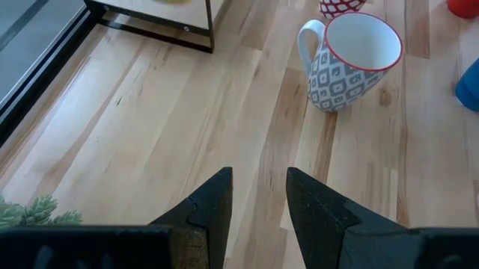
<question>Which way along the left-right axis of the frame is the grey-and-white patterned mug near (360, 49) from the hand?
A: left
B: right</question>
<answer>B</answer>
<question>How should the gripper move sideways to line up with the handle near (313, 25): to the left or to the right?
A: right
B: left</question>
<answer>A</answer>
